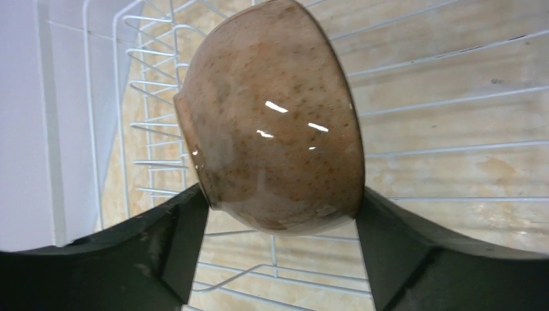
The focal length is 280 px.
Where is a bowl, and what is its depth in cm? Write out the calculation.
Pixel: (267, 118)
Edges: (188, 151), (351, 97)
Size in the image = √((351 − 188)² + (151 − 97)²) = 172 px
True size ≈ 7.0 cm
Distance = focal length × true size / size in the image = 280 × 7.0 / 172 = 11.4 cm
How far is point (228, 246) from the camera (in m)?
0.30
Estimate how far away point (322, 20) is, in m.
0.24
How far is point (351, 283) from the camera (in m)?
0.23
